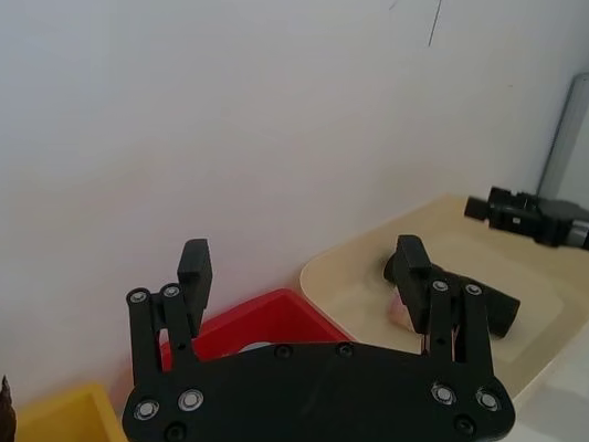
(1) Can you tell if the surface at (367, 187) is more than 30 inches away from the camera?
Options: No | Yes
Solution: No
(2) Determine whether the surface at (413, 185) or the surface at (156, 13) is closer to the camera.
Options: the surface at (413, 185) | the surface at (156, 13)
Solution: the surface at (156, 13)
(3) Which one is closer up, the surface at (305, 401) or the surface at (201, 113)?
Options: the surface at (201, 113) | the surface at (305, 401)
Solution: the surface at (305, 401)
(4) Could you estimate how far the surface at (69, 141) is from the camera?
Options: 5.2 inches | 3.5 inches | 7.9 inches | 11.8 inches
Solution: 11.8 inches
